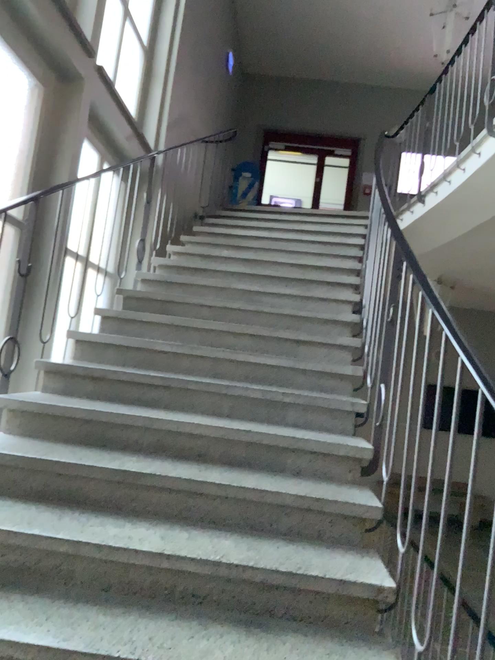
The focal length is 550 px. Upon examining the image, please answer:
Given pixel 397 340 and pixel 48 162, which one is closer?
pixel 397 340

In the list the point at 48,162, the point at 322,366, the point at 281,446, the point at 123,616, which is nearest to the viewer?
the point at 123,616

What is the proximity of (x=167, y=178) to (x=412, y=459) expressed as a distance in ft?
11.9

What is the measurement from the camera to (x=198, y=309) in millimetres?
3553

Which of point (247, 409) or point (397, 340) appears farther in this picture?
point (247, 409)

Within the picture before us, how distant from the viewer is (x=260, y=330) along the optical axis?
11.0ft

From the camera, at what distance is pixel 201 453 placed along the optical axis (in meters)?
2.31

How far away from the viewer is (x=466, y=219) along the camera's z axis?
14.8ft

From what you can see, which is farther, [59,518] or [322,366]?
[322,366]

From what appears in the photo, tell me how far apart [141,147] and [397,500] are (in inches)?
140

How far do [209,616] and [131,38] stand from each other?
4254 millimetres

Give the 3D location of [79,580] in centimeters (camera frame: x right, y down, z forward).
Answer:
(-51, 79, 170)

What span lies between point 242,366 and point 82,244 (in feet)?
3.97

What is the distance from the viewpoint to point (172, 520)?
1.97 metres

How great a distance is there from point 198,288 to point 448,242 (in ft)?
8.15

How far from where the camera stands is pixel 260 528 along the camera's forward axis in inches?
77.2

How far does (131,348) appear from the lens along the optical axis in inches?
120

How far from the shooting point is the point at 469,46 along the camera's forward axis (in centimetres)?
414

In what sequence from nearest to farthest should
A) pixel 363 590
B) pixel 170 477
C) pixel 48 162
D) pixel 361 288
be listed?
pixel 363 590
pixel 170 477
pixel 48 162
pixel 361 288

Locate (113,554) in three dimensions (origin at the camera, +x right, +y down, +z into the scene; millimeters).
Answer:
(-410, 712, 1702)

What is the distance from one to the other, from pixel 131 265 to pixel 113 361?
1180mm

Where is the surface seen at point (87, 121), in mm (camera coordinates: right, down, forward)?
(-1083, -1375, 3770)

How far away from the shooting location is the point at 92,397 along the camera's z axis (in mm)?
2617
